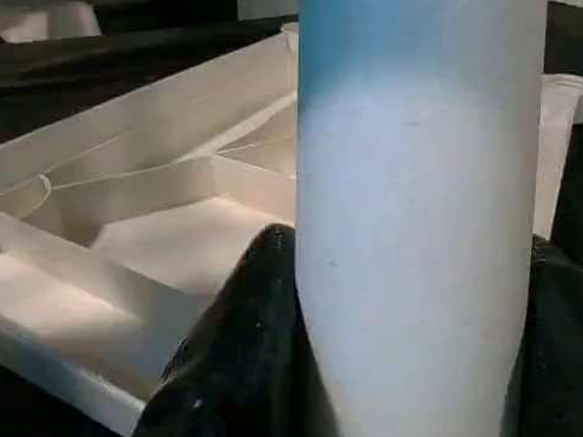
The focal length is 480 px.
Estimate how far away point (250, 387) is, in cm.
6.0
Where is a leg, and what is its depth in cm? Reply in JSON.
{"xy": [415, 222], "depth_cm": 6.9}
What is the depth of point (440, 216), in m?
0.069
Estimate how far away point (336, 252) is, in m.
0.073
